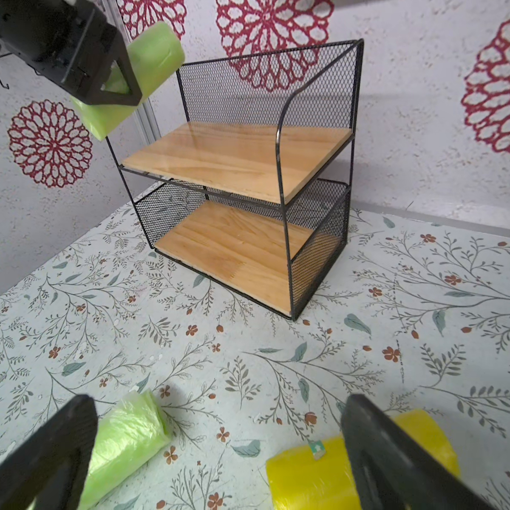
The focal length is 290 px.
Prompt: If I want a cropped picture showing the yellow roll at pixel 312,477 without the green roll at pixel 123,436, should I cut from the left or right side?
Response: left

Prompt: Project the centers of the yellow roll at pixel 312,477 and the green roll at pixel 123,436 onto the image's horizontal axis. Which end of the resulting interval, left or right, comes from the yellow roll at pixel 312,477?
Response: right

